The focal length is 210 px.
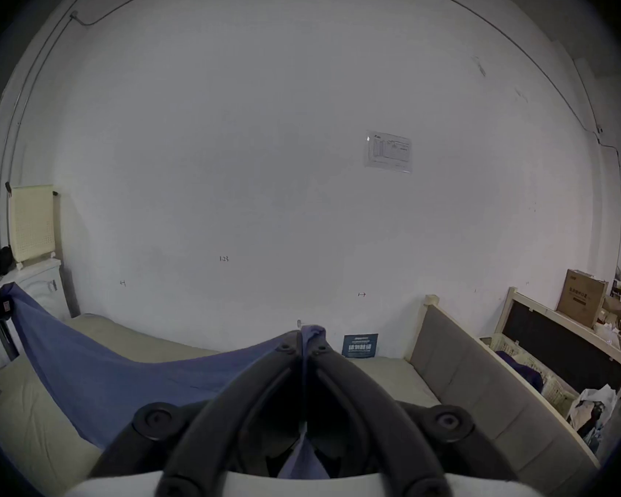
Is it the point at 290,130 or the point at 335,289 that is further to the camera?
the point at 335,289

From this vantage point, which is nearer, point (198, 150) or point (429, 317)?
point (198, 150)

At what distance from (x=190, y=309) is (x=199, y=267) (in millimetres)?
229

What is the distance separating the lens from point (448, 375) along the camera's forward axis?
22.87 inches

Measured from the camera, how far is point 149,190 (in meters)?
0.756

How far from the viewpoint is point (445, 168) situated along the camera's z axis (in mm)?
803

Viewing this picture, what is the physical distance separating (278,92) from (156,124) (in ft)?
1.978

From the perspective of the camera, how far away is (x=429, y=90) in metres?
0.715

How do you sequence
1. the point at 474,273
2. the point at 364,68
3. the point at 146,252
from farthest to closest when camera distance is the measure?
the point at 474,273, the point at 146,252, the point at 364,68

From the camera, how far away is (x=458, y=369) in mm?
544

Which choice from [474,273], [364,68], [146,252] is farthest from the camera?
[474,273]

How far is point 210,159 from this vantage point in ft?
2.478

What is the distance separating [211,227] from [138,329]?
80.8 centimetres

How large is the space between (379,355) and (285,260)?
69.5cm

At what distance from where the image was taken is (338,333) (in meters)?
0.927

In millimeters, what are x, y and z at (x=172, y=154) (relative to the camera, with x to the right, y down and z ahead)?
(-618, -418, 735)

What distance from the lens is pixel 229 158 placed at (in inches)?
29.92

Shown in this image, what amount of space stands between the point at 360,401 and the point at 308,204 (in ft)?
2.592

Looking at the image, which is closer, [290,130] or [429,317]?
[290,130]

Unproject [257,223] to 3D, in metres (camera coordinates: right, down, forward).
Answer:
(-0.212, -0.099, 0.817)

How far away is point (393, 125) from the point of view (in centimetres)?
75.9

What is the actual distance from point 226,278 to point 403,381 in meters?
0.897

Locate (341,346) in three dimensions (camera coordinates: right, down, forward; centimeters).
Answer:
(15.3, 48.0, 94.5)
